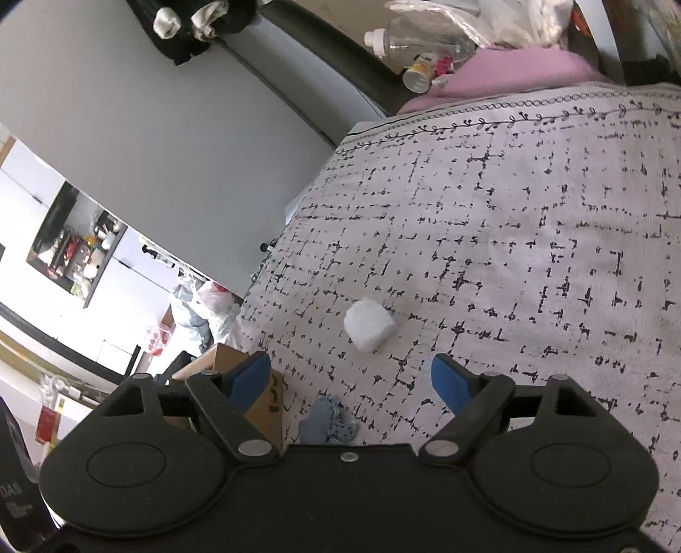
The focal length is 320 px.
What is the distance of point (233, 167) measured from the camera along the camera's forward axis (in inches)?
52.07

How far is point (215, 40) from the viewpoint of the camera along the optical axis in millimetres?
1070

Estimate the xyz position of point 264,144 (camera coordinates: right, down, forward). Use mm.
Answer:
(-411, -649, 1386)

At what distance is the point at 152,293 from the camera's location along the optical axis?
2227 mm

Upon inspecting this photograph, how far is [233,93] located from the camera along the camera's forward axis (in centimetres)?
122.6

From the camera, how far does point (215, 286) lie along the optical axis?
142.3 cm

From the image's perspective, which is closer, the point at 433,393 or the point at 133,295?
the point at 433,393

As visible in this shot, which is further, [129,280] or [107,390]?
[107,390]

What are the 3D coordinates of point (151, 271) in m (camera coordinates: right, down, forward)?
(-1.582, -0.072, 2.186)

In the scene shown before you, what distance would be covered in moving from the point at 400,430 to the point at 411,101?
0.54 meters

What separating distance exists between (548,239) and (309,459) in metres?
0.25

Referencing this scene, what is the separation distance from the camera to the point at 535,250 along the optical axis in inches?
8.97

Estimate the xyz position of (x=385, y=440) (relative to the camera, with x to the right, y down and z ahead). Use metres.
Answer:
(0.029, 0.132, 0.238)

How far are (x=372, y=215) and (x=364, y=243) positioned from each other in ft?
0.13

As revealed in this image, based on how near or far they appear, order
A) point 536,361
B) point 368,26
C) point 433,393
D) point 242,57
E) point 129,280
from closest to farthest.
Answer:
point 536,361
point 433,393
point 368,26
point 242,57
point 129,280

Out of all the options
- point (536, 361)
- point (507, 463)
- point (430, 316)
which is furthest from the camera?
point (430, 316)

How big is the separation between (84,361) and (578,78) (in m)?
3.61

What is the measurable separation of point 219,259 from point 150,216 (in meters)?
0.39

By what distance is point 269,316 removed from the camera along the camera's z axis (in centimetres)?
45.6

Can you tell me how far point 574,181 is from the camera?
221 millimetres

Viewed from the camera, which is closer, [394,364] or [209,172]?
[394,364]

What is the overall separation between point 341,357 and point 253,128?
1.36 metres

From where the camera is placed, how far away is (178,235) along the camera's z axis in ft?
4.04
